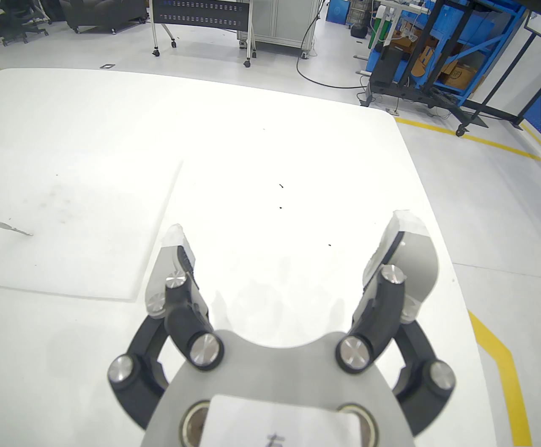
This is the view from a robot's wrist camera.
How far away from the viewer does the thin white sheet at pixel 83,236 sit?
around 208 millimetres
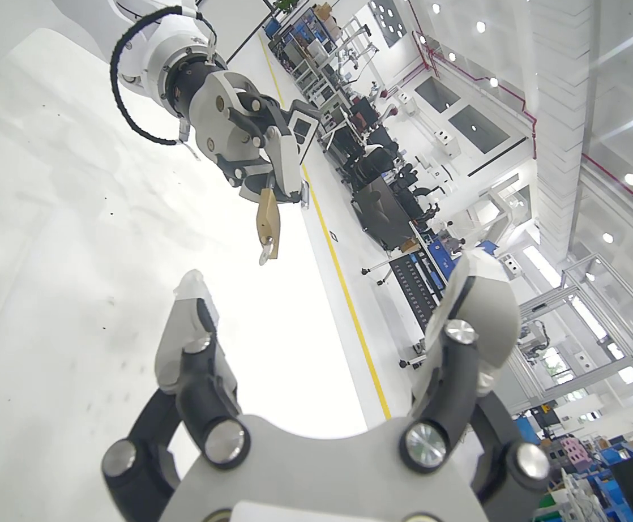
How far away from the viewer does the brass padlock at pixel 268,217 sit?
around 205 millimetres
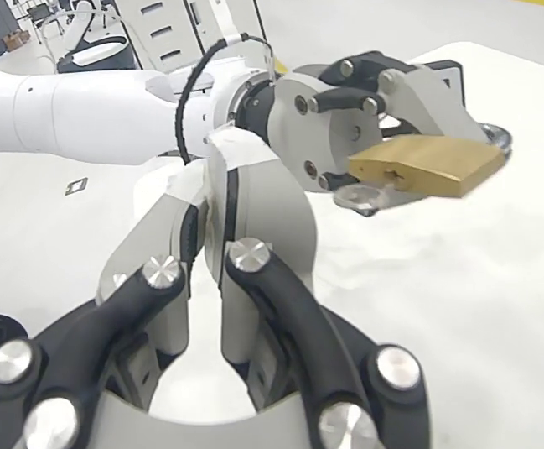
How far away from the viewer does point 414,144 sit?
around 177 millimetres
